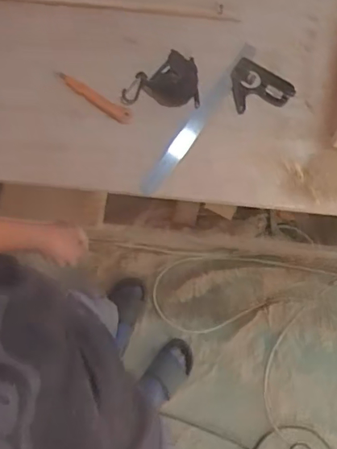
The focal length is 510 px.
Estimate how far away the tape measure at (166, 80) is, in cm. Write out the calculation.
Opposite edges: (121, 92), (199, 92)
Physical size parallel to the image plane ≈ 12.7 cm
Size in pixels = 199 − 121 = 78 px
Depth = focal length × physical size / size in pixels = 510 × 12.7 / 78 = 83.0 cm
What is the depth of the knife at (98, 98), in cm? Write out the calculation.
Opposite edges: (57, 75), (130, 117)
Physical size parallel to the image plane ≈ 14.0 cm
Size in pixels = √((130 − 57)² + (117 − 75)²) = 84 px
Depth = focal length × physical size / size in pixels = 510 × 14.0 / 84 = 85.0 cm
